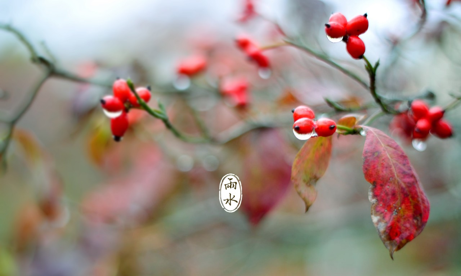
To grasp the autumn leaf at (393,191), the gripper must open about twenty-one millimetres.
At full length, the berry stem at (373,86) measures close to twenty-seven millimetres.
The real-world width of the cluster of red berries at (122,106) is close to eighteen millimetres.
